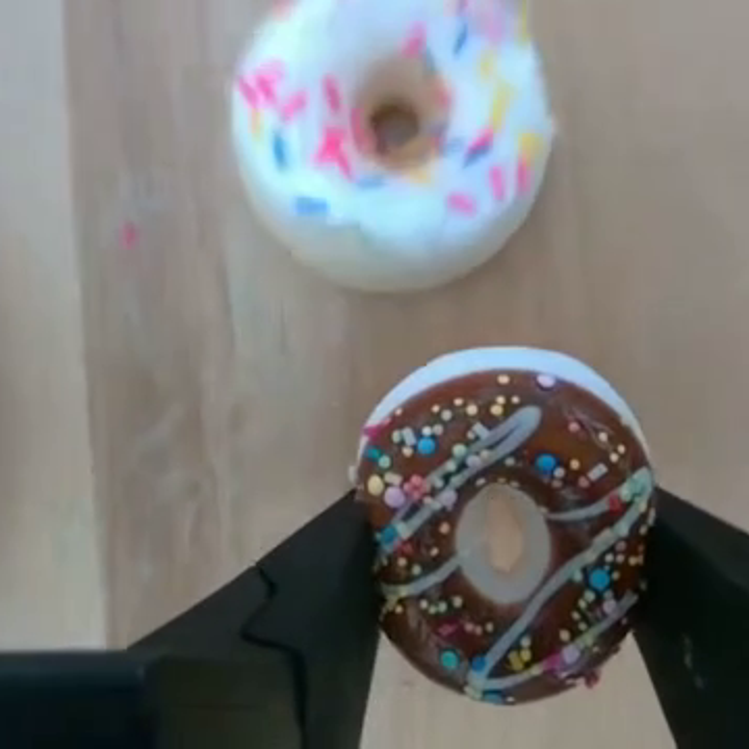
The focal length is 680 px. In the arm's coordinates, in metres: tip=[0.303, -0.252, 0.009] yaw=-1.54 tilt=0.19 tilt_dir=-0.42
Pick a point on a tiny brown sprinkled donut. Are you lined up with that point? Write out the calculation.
Tiny brown sprinkled donut: at (502, 529)
Spot straight below the gripper: (494, 498)
Error right in the picture ≈ -0.003 m
Error up in the picture ≈ 0.004 m
Picture right, in the arm's axes = (cos(yaw), sin(yaw)) = (cos(-1.54), sin(-1.54)) = (0.031, -1.000)
Picture up, in the arm's axes = (-sin(yaw), cos(yaw)) = (1.000, 0.031)
Move = error right × picture right + error up × picture up = -0.003 × (0.031, -1.000) + 0.004 × (1.000, 0.031) = (0.004, 0.003) m
Target = tip + move = (0.303, -0.252) + (0.004, 0.003) = (0.307, -0.249) m
Distance to move = √(0.004² + 0.003²) = 0.005 m
Lined up (within 0.02 m)? 0.005 < 0.02, so yes
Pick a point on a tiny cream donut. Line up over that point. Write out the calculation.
Tiny cream donut: at (392, 125)
Spot straight below the gripper: (494, 498)
Error right in the picture ≈ -0.016 m
Error up in the picture ≈ 0.059 m
Picture right, in the arm's axes = (cos(yaw), sin(yaw)) = (cos(-1.54), sin(-1.54)) = (0.031, -1.000)
Picture up, in the arm's axes = (-sin(yaw), cos(yaw)) = (1.000, 0.031)
Move = error right × picture right + error up × picture up = -0.016 × (0.031, -1.000) + 0.059 × (1.000, 0.031) = (0.059, 0.018) m
Target = tip + move = (0.303, -0.252) + (0.059, 0.018) = (0.362, -0.234) m
Distance to move = √(0.059² + 0.018²) = 0.062 m
Lined up already (within 0.02 m)? 0.062 ≥ 0.02, so no
